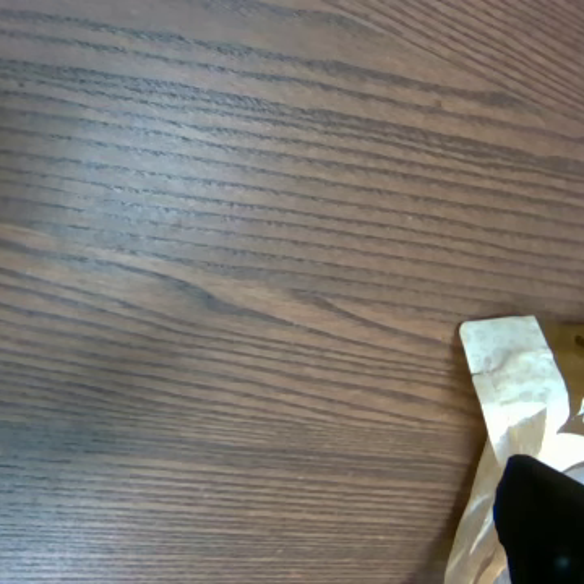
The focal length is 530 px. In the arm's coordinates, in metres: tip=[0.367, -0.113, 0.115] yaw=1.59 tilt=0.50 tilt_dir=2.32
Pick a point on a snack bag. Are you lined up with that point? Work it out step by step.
Snack bag: pixel (560, 373)
Going straight down, the gripper lands at: (115, 339)
Error right in the image ≈ 0.211 m
Error up in the image ≈ -0.026 m
Image right, in the arm's axes = (cos(yaw), sin(yaw)) = (cos(1.59), sin(1.59)) = (-0.019, 1.000)
Image up, in the arm's axes = (-sin(yaw), cos(yaw)) = (-1.000, -0.019)
Move = error right × image right + error up × image up = 0.211 × (-0.019, 1.000) + (-0.026) × (-1.000, -0.019) = (0.022, 0.211) m
Goal = tip + move = (0.367, -0.113) + (0.022, 0.211) = (0.389, 0.098) m
Distance to move = √(0.022² + 0.211²) = 0.212 m
Lined up (within 0.02 m)? 0.212 ≥ 0.02, so no
